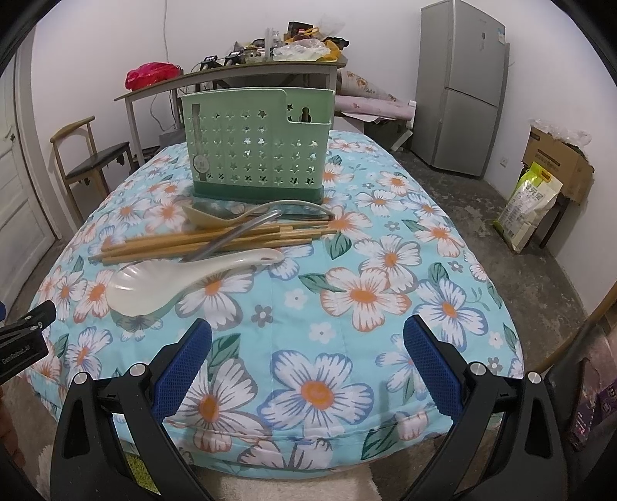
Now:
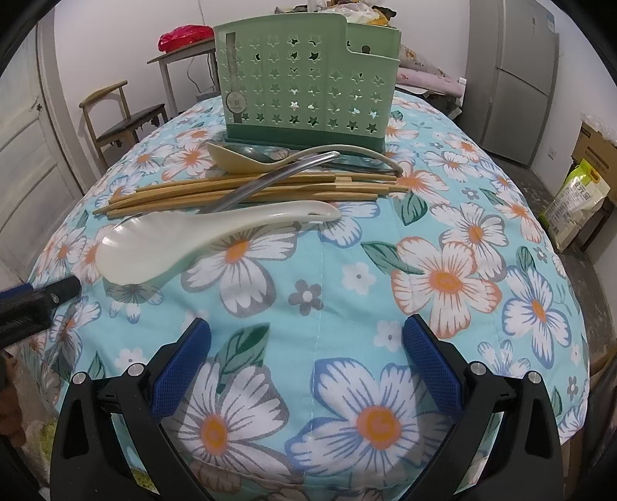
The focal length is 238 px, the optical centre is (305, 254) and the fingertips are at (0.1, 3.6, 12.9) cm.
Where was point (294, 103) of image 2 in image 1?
[247, 165]
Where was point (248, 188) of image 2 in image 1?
[217, 241]
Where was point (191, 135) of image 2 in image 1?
[165, 190]
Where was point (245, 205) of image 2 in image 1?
[216, 254]
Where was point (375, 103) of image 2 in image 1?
[311, 162]
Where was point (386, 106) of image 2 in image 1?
[321, 163]
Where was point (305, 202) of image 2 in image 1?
[259, 250]
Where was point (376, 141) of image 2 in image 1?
[314, 191]
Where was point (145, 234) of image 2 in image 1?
[142, 279]
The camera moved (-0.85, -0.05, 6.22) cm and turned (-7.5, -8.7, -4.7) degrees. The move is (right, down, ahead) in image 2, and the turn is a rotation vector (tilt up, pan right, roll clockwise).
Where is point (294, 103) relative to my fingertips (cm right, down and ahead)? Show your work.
Same point in image 1: (247, 165)
Lens distortion: too large to triangulate
Estimated depth ~ 19.0 cm
Right of the camera ~ -1.0 cm
Down from the camera ~ -14.2 cm
From the fingertips = (right, down, depth) - fingertips = (-1.0, -14.2, 19.0) - (0.1, 3.6, 12.9) = (-1.1, -17.8, 6.1) cm
Between the fingers? no
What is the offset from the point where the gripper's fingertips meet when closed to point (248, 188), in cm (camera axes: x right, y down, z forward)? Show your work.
Same point in image 1: (217, 241)
Lens distortion: too large to triangulate
Estimated depth ~ 15.4 cm
Right of the camera ~ -3.9 cm
Down from the camera ~ -4.5 cm
From the fingertips = (right, down, depth) - fingertips = (-3.9, -4.5, 15.4) - (0.1, 3.6, 12.9) = (-4.0, -8.1, 2.5) cm
Between the fingers? no
